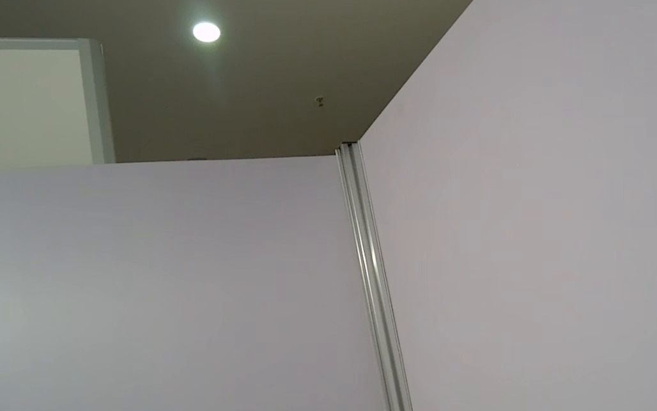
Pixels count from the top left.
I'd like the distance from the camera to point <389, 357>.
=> 67.8cm.
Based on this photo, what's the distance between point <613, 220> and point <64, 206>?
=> 64.5cm.
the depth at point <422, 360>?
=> 61.5cm.
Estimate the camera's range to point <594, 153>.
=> 35.3cm.
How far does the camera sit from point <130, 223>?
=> 63.0cm.
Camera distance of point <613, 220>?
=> 33.7cm.
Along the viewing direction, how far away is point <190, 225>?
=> 65.5cm.
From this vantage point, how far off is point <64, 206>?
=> 61.2cm.
